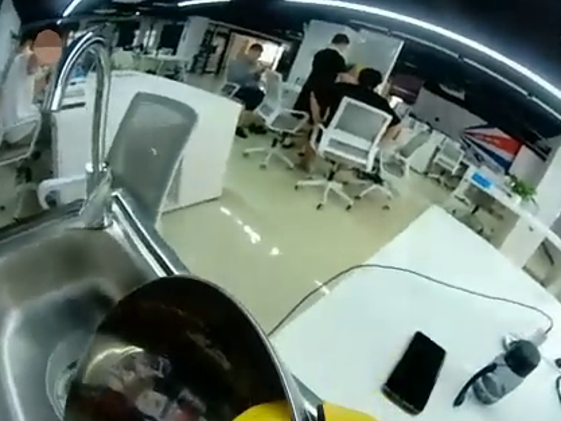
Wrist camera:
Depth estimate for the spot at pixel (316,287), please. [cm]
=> 166.4cm from the camera.
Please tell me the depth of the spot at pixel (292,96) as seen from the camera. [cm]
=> About 320.0cm.
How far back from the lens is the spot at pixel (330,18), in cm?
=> Somewhere near 401.1cm.
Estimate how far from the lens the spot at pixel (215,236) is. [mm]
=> 1832mm or so.
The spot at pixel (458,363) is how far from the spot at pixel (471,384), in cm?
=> Roughly 5.9cm in a straight line.
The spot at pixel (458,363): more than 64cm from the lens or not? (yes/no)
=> No.
